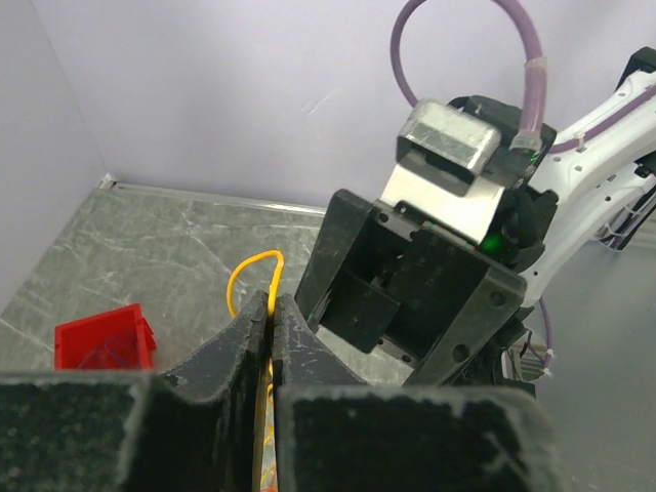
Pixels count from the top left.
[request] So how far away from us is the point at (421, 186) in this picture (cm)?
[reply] 24.6 centimetres
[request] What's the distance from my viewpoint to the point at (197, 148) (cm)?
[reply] 84.5 centimetres
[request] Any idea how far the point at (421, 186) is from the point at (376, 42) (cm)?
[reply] 48.9 centimetres
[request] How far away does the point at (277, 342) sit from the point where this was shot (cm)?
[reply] 9.9 centimetres
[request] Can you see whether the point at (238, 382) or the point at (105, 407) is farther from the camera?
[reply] the point at (238, 382)
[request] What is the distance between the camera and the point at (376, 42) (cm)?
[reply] 65.6 centimetres
